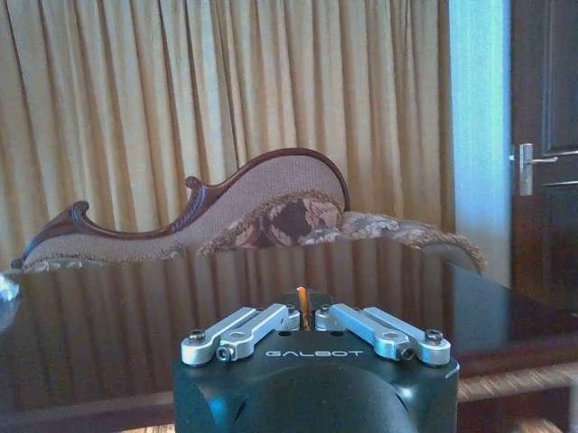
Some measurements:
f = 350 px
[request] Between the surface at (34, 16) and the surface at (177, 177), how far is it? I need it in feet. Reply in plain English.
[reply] The straight-line distance between the surface at (177, 177) and the surface at (34, 16) is 4.1 feet.
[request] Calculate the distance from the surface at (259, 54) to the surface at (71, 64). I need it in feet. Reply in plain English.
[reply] The Euclidean distance from the surface at (259, 54) to the surface at (71, 64) measures 3.8 feet.
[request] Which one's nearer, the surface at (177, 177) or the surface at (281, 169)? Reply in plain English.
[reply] Of the two, the surface at (177, 177) and the surface at (281, 169), the one nearest the camera is the surface at (281, 169).
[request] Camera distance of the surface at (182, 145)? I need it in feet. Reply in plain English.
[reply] The estimated depth of the surface at (182, 145) from the camera is 7.4 feet.
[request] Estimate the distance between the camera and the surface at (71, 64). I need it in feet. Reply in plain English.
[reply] The z-distance from the camera to the surface at (71, 64) is 7.0 feet.
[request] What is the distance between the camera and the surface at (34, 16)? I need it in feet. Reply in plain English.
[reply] The camera sees the surface at (34, 16) at a depth of 6.8 feet.
